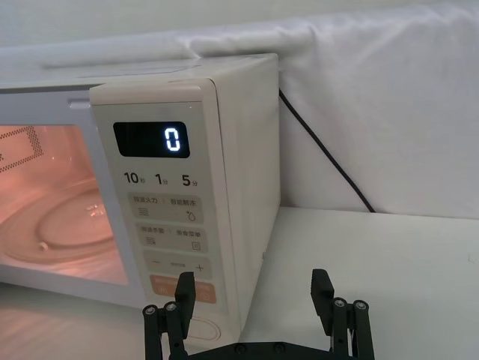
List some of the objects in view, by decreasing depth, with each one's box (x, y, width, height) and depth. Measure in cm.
1. white cloth: [0, 3, 479, 215], 39.3 cm
2. white microwave oven: [0, 55, 280, 292], 21.1 cm

